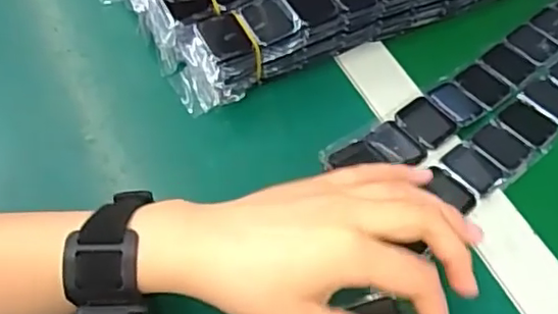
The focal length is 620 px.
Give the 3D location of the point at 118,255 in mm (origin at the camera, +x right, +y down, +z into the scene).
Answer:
(-76, 47, 302)

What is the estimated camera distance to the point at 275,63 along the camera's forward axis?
43.9 centimetres

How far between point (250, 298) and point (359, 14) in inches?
9.06

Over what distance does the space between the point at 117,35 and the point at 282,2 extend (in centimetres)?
88.0

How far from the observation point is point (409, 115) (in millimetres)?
434

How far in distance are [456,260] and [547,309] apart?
0.286ft

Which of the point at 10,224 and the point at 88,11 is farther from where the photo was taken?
the point at 88,11

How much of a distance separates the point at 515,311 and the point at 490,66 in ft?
0.65

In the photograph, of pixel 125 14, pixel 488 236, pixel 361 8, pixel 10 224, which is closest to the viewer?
pixel 10 224

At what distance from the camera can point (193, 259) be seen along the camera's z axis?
0.30 metres

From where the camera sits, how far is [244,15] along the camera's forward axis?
0.44 m

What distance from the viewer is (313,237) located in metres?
0.29

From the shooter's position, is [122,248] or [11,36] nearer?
[122,248]

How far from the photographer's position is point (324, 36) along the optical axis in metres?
0.44

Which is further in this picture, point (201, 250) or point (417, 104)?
point (417, 104)

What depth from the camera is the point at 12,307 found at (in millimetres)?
332

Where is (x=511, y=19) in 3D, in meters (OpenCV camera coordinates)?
(0.194, -0.115, 0.499)

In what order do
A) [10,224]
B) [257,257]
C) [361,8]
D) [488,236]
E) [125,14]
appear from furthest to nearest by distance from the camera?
[125,14]
[361,8]
[488,236]
[10,224]
[257,257]

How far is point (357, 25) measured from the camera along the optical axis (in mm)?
447

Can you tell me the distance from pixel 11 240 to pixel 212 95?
0.17 m

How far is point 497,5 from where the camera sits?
50.6 centimetres

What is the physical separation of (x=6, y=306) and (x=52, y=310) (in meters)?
0.02

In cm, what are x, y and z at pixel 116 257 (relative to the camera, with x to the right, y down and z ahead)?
(-7.7, 4.7, 30.1)
